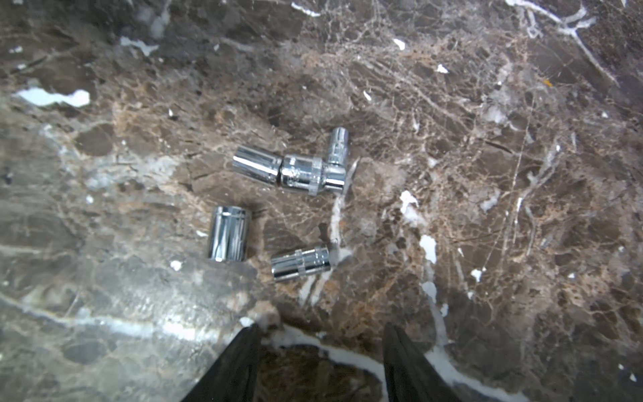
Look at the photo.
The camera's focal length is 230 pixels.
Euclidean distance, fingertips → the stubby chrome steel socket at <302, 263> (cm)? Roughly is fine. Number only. 3
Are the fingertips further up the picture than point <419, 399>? yes
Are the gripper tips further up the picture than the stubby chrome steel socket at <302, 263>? no
